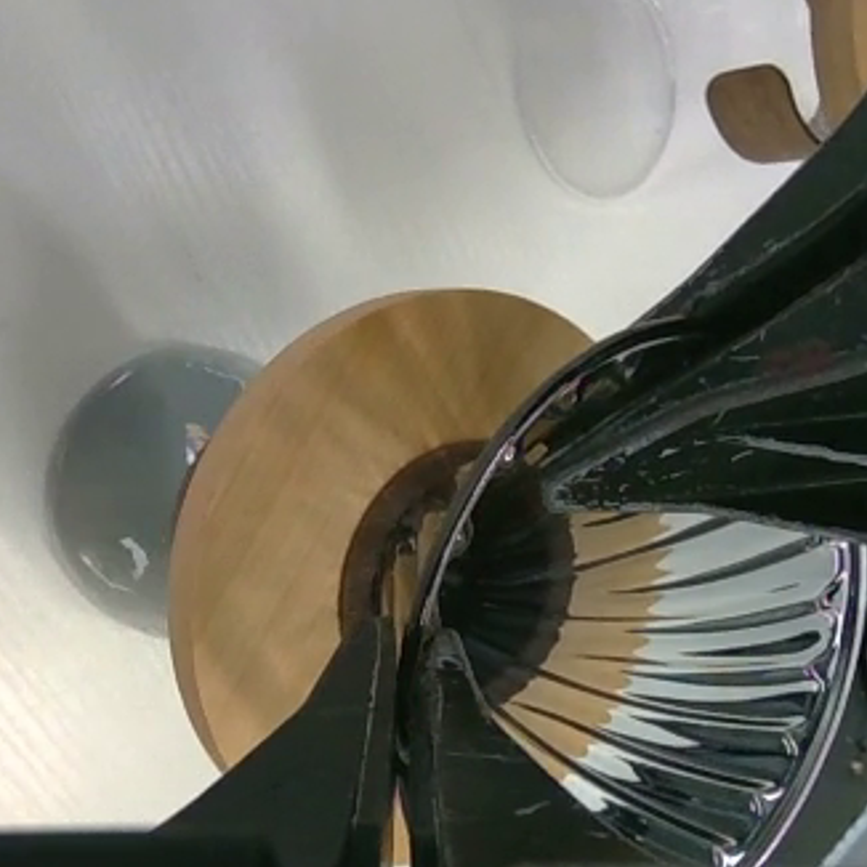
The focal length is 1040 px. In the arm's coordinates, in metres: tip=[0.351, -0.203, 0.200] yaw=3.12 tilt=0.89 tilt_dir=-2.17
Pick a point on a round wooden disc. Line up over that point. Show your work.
Round wooden disc: pixel (421, 373)
Going straight down, the gripper lands at: (259, 596)
Error right in the image ≈ 0.034 m
Error up in the image ≈ 0.039 m
Image right, in the arm's axes = (cos(yaw), sin(yaw)) = (cos(3.12), sin(3.12)) = (-1.000, 0.022)
Image up, in the arm's axes = (-sin(yaw), cos(yaw)) = (-0.022, -1.000)
Move = error right * image right + error up * image up = 0.034 * (-1.000, 0.022) + 0.039 * (-0.022, -1.000) = (-0.035, -0.038) m
Target = tip + move = (0.351, -0.203) + (-0.035, -0.038) = (0.316, -0.241) m
Length of the move = sqrt((-0.035)^2 + (-0.038)^2) = 0.052 m
Lined up to begin with (within 0.02 m)? 0.052 >= 0.02, so no
